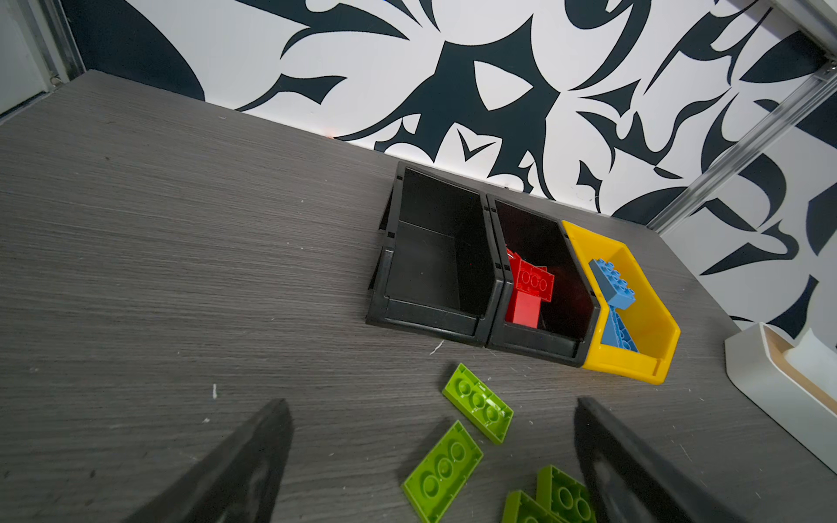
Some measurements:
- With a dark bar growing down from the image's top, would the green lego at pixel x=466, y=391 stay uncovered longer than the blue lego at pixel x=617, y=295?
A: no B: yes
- B
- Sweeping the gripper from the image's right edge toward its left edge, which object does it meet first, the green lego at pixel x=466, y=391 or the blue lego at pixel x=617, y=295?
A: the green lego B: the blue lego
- B
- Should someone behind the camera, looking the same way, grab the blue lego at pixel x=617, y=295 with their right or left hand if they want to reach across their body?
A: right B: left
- B
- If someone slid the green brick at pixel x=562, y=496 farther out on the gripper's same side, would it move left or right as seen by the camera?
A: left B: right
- B
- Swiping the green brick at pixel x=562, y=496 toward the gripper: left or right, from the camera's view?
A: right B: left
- B
